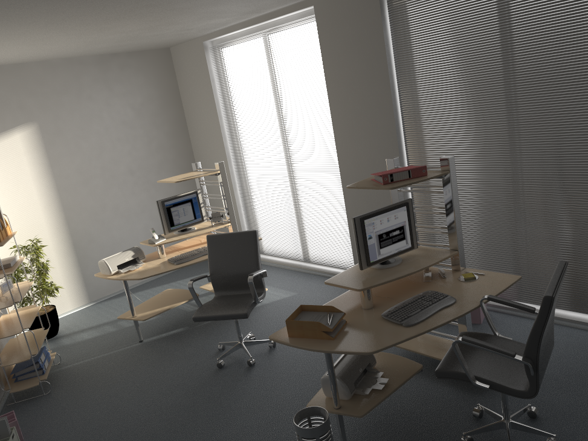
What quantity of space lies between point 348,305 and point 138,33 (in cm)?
364

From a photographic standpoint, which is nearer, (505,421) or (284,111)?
(505,421)

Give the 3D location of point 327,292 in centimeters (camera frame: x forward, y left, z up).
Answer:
(583, -37, -78)

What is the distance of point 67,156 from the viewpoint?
650 centimetres

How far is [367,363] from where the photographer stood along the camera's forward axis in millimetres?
3566

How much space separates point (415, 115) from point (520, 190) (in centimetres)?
114

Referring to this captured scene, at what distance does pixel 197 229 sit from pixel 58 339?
1936 mm

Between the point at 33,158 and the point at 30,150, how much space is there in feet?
0.33

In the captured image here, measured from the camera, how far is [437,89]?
4.60 m

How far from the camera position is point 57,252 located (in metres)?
6.50

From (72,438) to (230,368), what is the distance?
130 cm

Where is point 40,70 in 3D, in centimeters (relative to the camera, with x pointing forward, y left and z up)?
(624, 294, 174)

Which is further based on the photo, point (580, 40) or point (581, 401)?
point (580, 40)

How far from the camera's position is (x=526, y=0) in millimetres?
3868

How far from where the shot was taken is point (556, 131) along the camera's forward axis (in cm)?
398

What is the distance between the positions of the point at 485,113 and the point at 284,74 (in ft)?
8.31

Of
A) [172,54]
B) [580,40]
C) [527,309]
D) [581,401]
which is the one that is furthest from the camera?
[172,54]

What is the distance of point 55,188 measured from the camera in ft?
21.1

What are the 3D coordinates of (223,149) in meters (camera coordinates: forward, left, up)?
(7.08, 0.93, 0.94)

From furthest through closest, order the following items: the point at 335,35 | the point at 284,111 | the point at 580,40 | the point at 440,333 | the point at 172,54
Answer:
the point at 172,54 > the point at 284,111 > the point at 335,35 > the point at 440,333 > the point at 580,40

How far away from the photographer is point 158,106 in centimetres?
725

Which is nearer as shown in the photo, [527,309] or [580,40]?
[527,309]

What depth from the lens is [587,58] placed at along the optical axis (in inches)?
145
